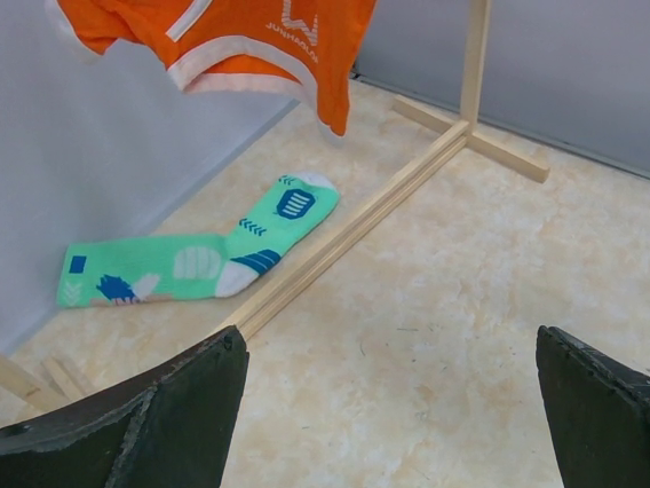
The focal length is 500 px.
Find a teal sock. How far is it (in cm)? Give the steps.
Position in the image: (137, 269)
Endpoints: (57, 300), (329, 212)
Size in pixels = sqrt((329 - 57)^2 + (300 - 212)^2) = 286 px
Physical size ≈ 34.5 cm
Distance from the camera = focal length * physical size / size in pixels = 500 * 34.5 / 286 = 60.3 cm
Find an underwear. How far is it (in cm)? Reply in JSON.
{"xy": [276, 46], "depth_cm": 36.0}
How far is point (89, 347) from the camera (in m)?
0.562
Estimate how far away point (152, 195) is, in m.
0.680
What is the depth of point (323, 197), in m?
0.670
